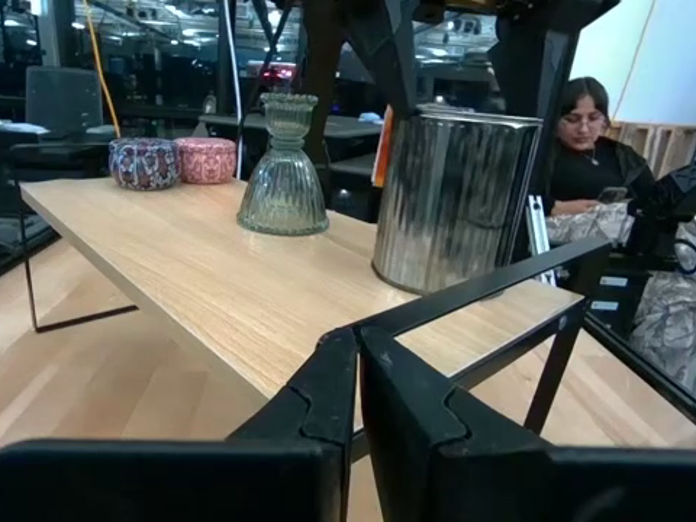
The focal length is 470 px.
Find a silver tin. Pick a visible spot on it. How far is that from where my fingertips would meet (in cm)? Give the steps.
Where the fingertips would meet: pixel (353, 347), depth ≈ 11.0 cm
Silver tin: pixel (461, 152), depth ≈ 21.4 cm
Ahead = object depth - fingertip depth = 21.4 - 11.0 = 10.4 cm
Right of the fingertips ≈ 5.9 cm
Down from the fingertips ≈ -7.1 cm
Total distance = √(ahead² + right² + down²) = √(10.4² + 5.9² + (-7.1)²) = 13.9 cm
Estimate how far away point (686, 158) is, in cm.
348.9
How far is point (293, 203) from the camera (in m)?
0.33
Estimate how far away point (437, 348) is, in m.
0.19
